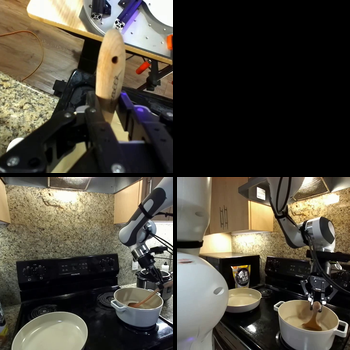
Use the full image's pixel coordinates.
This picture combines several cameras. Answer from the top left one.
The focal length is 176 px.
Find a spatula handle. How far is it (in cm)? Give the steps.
Pixel: (111, 67)
Edge pixels: (95, 73), (123, 78)
Span in pixels = sqrt((123 - 95)^2 + (78 - 73)^2) = 28 px
True span: about 2.4 cm
Depth = focal length * true span / span in pixels = 176 * 2.4 / 28 = 15.1 cm
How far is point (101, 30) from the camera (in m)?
0.439
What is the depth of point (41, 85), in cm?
131.8
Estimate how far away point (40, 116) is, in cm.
40.3
